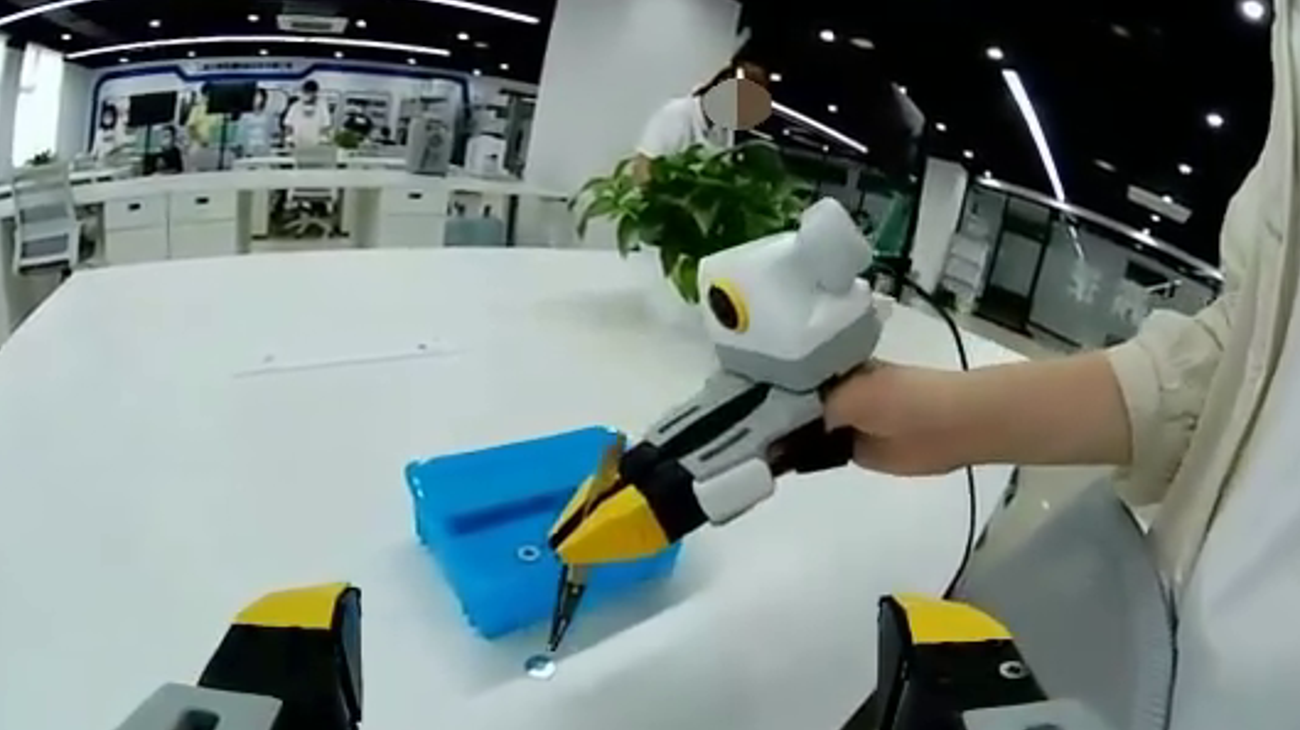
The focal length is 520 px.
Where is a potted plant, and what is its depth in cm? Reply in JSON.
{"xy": [708, 200], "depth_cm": 74.2}
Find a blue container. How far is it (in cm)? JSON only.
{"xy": [485, 505], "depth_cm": 35.1}
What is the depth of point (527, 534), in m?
0.344
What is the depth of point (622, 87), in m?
2.851
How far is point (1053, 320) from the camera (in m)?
4.131
